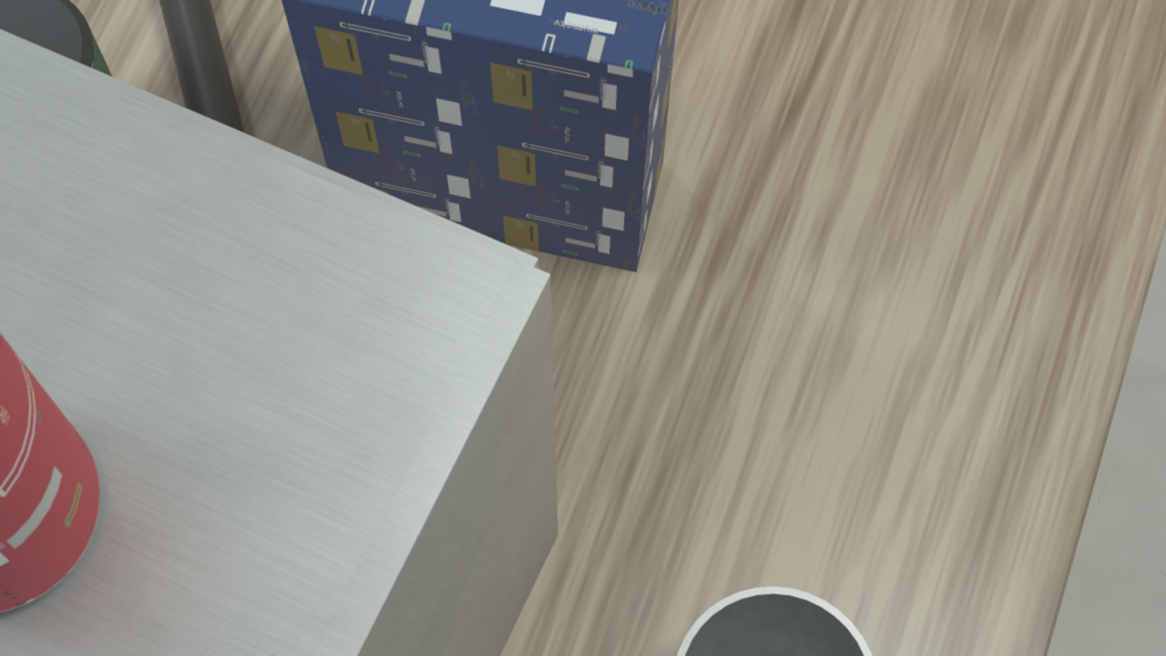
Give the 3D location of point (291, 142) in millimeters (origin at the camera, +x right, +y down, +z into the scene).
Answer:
(-146, -93, 952)

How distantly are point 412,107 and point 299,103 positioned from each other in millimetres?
161

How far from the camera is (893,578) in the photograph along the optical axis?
2.862 feet

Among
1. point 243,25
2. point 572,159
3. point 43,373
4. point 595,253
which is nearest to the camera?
point 43,373

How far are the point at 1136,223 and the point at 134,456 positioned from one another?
55.6cm

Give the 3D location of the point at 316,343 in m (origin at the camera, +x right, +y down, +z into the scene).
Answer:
(-0.082, 0.005, 0.584)

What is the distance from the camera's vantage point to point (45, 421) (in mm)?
503

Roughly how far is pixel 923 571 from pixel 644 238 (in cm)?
20.8

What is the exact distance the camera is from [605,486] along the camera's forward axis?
88.8cm

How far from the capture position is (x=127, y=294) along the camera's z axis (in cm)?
58.9

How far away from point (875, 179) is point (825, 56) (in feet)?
0.24

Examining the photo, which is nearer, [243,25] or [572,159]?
[572,159]

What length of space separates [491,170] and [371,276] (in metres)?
0.27

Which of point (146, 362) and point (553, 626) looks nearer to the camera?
point (146, 362)

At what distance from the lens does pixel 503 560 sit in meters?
0.75

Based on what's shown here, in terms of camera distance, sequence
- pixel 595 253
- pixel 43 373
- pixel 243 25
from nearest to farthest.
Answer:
pixel 43 373 < pixel 595 253 < pixel 243 25

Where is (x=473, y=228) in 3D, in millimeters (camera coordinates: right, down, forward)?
(-53, -48, 922)

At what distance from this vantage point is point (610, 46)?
2.444ft

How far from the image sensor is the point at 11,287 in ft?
1.94

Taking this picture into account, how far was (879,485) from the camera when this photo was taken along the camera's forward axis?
2.915 ft

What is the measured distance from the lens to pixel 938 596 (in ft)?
2.85

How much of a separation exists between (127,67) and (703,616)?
1.376 feet
